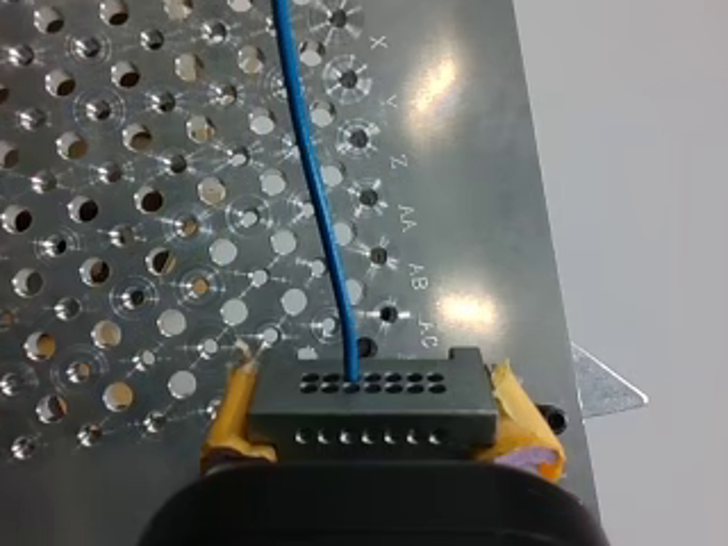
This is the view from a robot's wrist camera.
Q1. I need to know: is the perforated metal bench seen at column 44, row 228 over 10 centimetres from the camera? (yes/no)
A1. Yes

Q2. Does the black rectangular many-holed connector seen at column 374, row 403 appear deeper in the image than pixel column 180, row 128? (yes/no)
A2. No

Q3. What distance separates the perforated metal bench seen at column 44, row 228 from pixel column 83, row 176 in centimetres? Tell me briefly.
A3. Estimated: 2.0 centimetres.

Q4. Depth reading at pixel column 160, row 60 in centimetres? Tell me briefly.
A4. Approximately 22.1 centimetres.

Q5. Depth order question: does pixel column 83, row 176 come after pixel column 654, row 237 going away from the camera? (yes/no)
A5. No

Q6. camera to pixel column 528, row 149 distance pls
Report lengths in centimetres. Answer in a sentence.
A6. The camera is 23.9 centimetres from pixel column 528, row 149.

